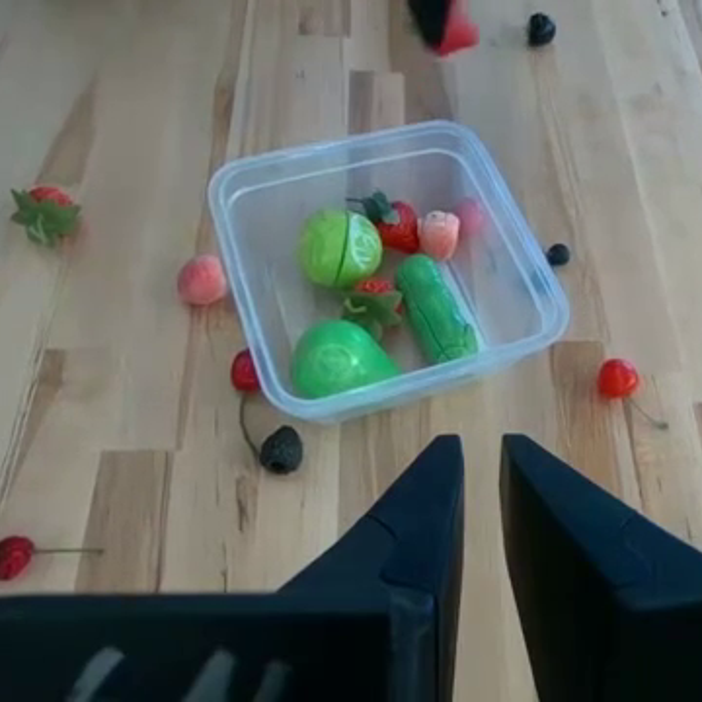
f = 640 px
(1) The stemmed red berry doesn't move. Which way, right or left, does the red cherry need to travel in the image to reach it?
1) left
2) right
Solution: 1
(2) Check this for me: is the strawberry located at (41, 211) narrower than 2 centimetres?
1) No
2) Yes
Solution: 1
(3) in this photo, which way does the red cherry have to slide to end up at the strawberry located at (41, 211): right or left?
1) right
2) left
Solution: 2
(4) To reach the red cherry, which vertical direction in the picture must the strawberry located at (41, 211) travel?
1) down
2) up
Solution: 1
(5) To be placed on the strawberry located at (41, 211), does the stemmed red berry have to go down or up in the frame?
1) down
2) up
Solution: 2
